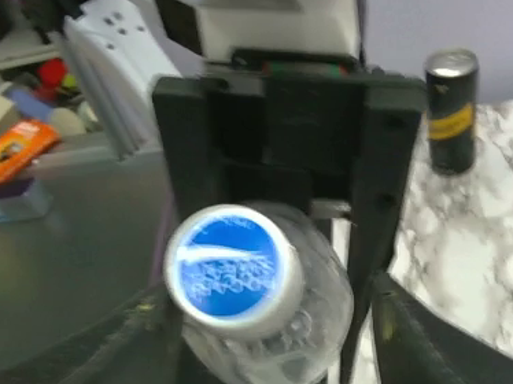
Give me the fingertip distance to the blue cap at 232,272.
2.7 centimeters
